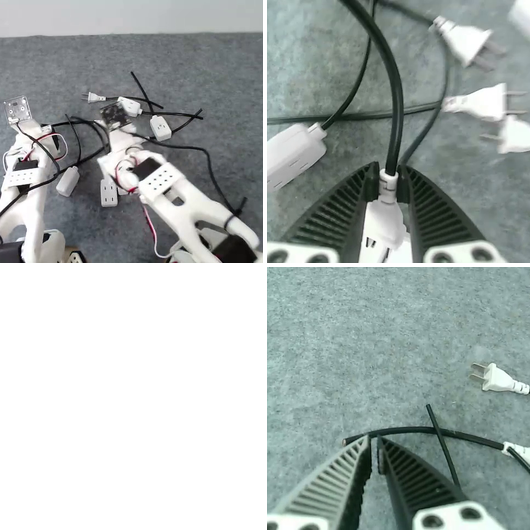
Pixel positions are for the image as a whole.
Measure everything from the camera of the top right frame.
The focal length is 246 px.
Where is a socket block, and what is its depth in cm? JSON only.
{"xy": [280, 157], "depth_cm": 15.5}
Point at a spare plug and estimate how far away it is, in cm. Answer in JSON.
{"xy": [483, 102], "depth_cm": 16.1}
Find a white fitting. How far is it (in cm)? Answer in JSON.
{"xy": [385, 216], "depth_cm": 12.9}
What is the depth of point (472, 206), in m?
0.165
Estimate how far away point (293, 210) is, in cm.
17.9
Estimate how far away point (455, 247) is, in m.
0.076
